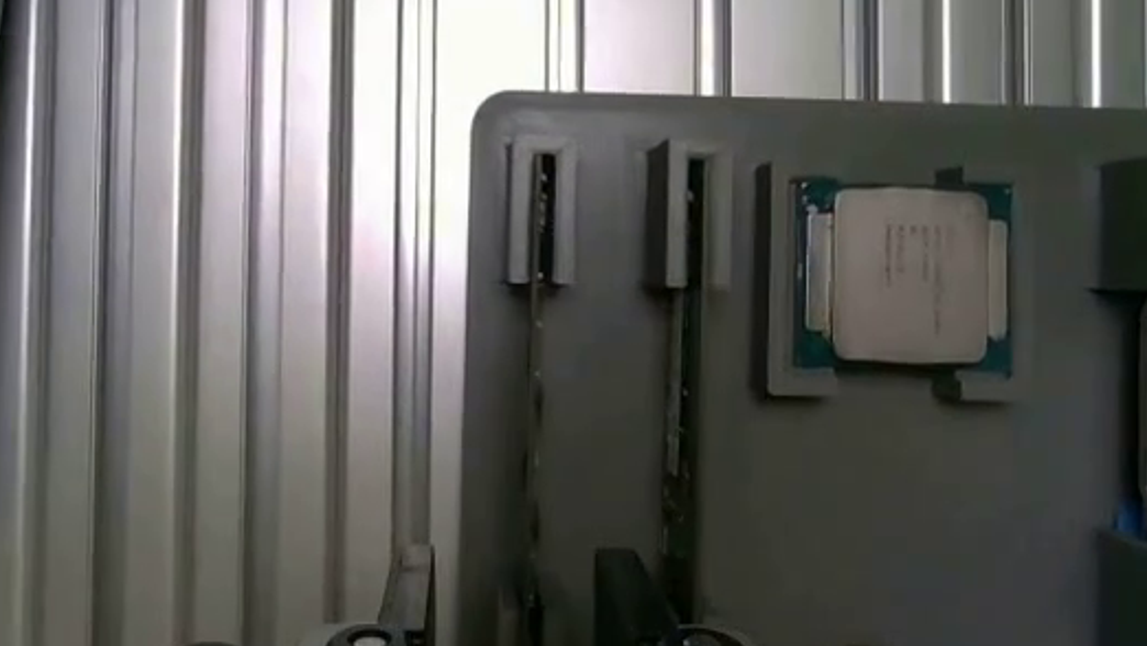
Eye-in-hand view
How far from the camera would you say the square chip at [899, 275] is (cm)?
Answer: 21 cm
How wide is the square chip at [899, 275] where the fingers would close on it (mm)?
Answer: 51 mm
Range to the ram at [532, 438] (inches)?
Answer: 8 in
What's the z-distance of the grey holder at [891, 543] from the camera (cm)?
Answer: 22 cm
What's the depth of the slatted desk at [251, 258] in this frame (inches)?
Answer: 9 in
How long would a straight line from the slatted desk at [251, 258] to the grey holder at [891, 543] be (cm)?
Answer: 18 cm
